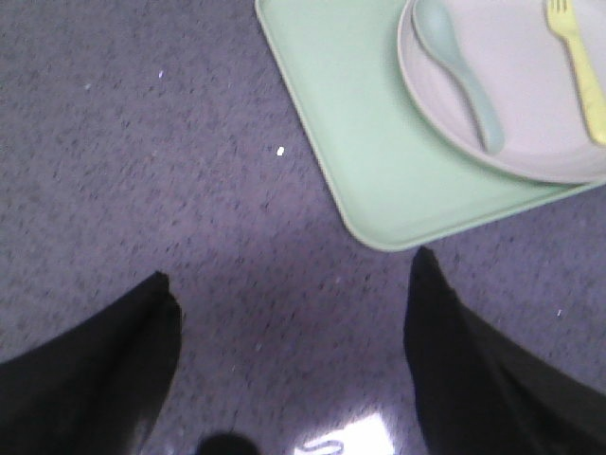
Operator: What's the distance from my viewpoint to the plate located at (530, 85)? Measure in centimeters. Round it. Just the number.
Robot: 39
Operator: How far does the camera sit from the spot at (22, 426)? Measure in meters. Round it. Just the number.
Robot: 0.06
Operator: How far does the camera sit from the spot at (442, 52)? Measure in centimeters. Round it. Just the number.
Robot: 39
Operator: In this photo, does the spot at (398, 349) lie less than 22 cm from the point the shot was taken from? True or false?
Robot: false
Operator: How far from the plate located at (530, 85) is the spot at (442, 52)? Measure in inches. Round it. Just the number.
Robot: 3
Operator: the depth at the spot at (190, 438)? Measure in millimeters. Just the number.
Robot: 283
